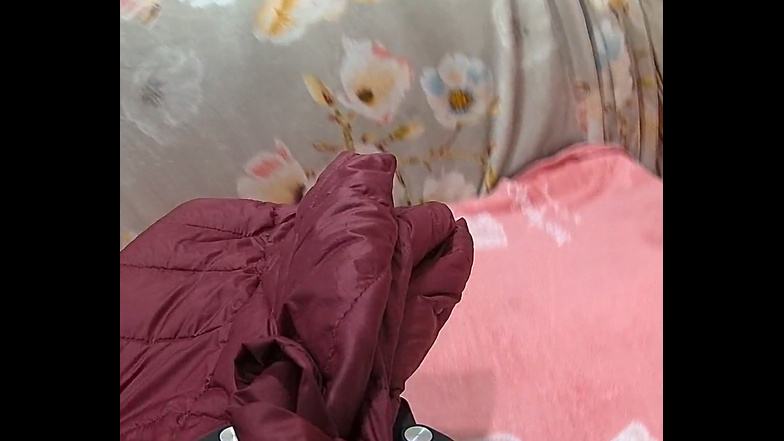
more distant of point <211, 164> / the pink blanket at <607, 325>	point <211, 164>
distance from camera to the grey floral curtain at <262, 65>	65.0 cm
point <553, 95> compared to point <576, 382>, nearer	point <576, 382>
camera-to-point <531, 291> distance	47.1 cm
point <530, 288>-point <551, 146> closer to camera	point <530, 288>
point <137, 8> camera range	54.1 cm
